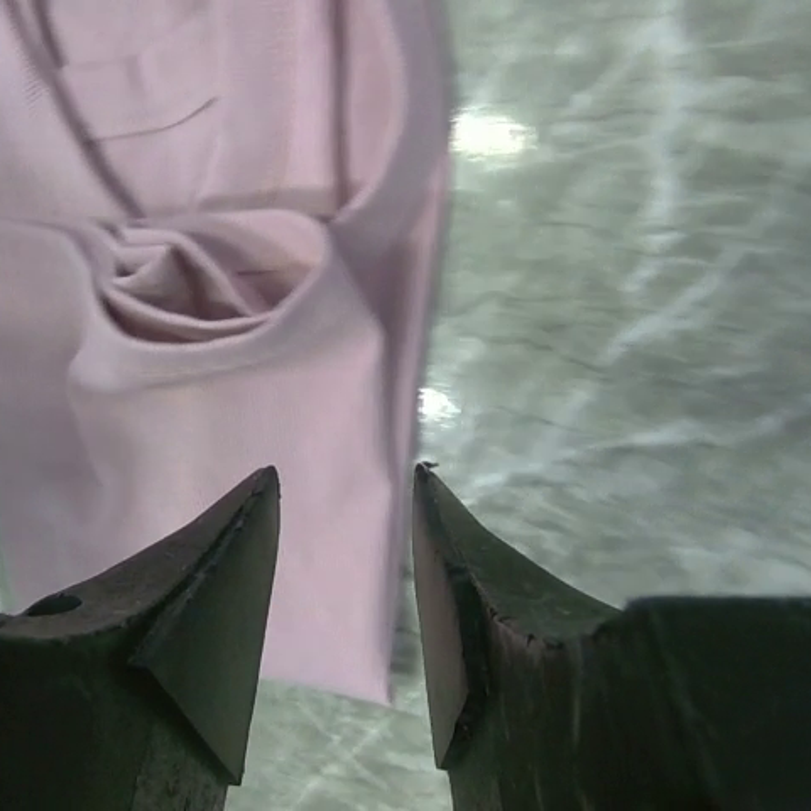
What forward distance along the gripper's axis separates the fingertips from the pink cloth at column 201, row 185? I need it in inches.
4.9 in.
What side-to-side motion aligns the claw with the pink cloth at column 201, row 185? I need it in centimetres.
Left by 5.3 cm.
